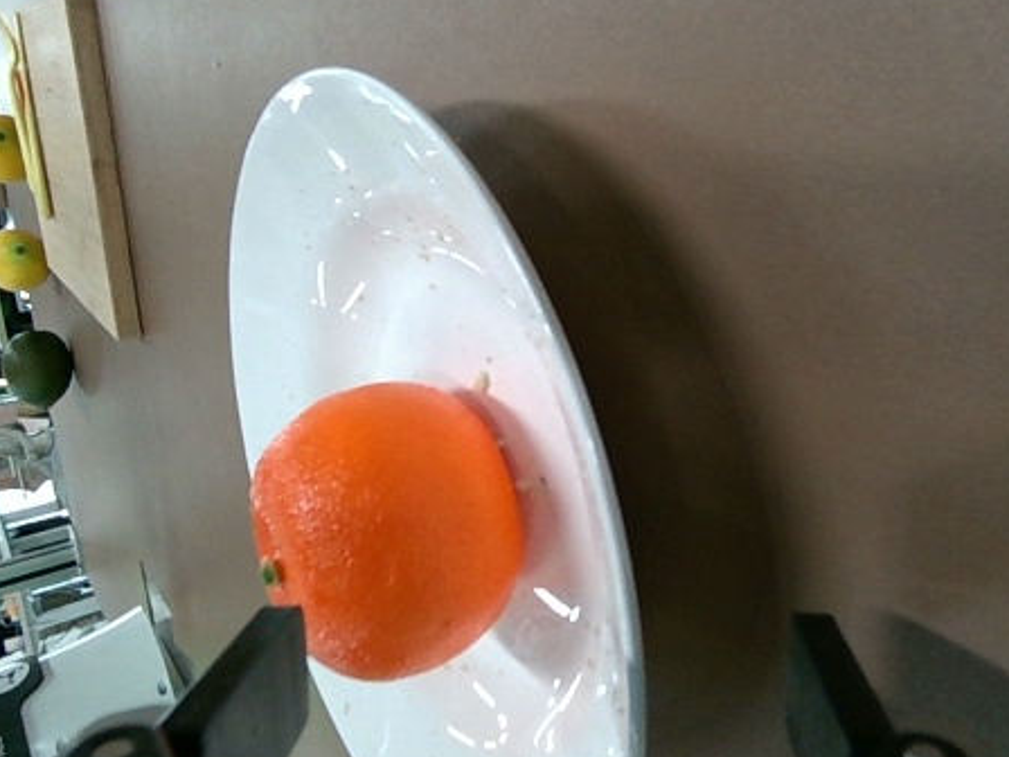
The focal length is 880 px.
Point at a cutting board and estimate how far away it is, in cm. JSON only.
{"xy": [88, 237], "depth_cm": 64.1}
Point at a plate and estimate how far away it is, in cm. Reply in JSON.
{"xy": [377, 260], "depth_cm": 26.1}
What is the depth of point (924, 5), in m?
0.127
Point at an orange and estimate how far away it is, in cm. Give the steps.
Pixel: (384, 494)
Endpoints: (342, 392), (433, 666)
Size in the image = √((433 − 342)² + (666 − 392)²) = 289 px
True size ≈ 7.0 cm
Distance = focal length × true size ÷ size in the image = 880 × 7.0 ÷ 289 = 21.3 cm
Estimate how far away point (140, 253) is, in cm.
58.3
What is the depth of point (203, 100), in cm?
40.9
